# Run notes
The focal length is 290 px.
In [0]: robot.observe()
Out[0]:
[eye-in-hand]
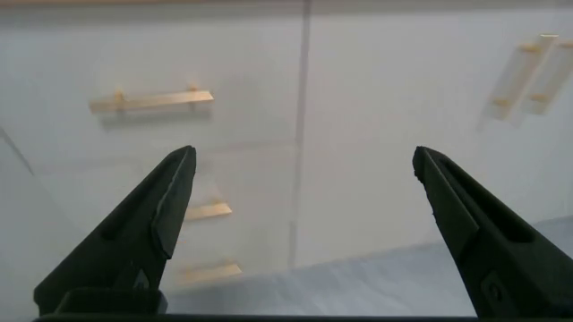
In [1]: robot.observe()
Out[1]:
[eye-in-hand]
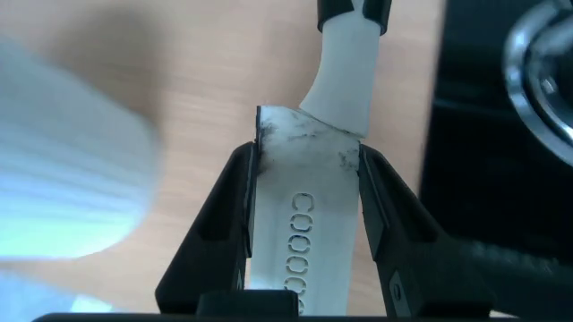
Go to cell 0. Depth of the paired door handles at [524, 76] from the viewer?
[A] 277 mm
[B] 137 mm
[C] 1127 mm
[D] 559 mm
[D]
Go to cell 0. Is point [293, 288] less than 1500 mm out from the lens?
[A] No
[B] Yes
[B]
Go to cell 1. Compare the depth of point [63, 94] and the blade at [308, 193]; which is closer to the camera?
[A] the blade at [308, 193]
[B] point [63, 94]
[A]
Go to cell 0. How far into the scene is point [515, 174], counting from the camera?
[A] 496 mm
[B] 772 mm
[B]
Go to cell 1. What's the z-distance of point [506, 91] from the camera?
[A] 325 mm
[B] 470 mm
[A]
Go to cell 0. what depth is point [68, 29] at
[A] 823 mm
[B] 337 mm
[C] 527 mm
[B]
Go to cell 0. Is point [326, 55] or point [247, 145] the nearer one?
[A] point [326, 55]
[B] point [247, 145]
[A]
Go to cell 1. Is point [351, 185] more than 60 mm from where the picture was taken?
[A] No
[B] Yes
[B]
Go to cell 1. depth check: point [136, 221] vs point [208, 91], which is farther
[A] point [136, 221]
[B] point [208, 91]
[B]
